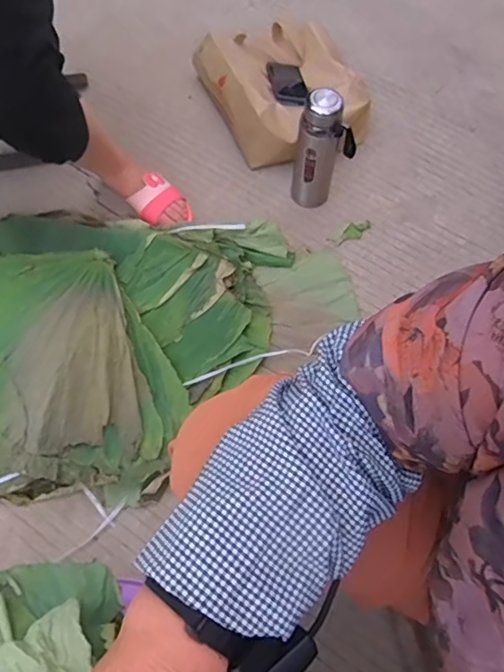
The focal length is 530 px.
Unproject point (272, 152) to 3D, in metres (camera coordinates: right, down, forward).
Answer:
(0.045, -0.400, 1.153)

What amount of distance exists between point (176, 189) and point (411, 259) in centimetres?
51.5

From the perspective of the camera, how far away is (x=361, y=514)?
1.122 feet

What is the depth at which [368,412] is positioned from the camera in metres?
0.331

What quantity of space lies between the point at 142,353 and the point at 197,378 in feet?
0.340

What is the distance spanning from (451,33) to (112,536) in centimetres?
151.7

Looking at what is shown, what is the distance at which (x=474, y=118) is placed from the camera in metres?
1.280

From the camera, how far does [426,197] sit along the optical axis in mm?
1172

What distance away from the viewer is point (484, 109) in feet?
4.245

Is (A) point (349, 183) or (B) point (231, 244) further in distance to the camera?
(A) point (349, 183)

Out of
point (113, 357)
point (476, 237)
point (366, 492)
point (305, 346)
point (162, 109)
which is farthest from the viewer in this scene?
point (162, 109)

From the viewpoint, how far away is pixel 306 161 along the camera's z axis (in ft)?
3.388

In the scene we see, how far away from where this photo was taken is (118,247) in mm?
1019

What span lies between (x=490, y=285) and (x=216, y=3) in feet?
5.173

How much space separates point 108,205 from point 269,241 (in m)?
0.367

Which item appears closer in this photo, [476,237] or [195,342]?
[195,342]

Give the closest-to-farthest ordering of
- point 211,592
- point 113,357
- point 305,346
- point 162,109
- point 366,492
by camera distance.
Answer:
1. point 211,592
2. point 366,492
3. point 113,357
4. point 305,346
5. point 162,109

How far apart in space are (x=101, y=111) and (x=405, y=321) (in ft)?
3.926

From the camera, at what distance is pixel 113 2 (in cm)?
152.4

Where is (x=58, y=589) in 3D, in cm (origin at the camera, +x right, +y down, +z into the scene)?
(-22.7, 29.9, 62.7)

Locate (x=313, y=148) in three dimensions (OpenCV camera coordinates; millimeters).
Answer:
(115, -354, 1002)

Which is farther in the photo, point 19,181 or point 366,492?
point 19,181

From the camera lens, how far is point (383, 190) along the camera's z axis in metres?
1.185
